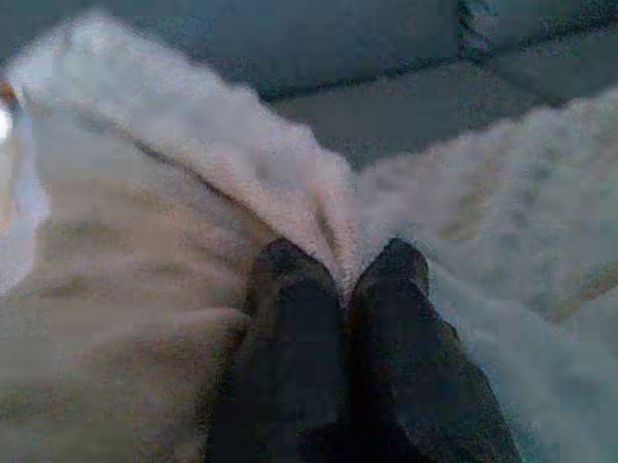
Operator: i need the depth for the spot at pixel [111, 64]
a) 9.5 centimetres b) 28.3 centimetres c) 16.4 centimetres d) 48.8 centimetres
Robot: c
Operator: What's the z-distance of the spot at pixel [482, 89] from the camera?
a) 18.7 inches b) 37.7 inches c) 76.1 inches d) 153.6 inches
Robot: a
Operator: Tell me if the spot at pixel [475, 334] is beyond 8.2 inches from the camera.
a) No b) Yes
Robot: a
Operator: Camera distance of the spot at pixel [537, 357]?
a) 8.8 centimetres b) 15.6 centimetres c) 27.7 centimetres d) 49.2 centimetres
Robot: a
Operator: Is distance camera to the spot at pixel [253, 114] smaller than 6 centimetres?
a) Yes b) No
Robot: b
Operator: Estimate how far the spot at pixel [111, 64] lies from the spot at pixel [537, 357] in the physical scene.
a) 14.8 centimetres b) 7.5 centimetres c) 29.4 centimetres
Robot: a
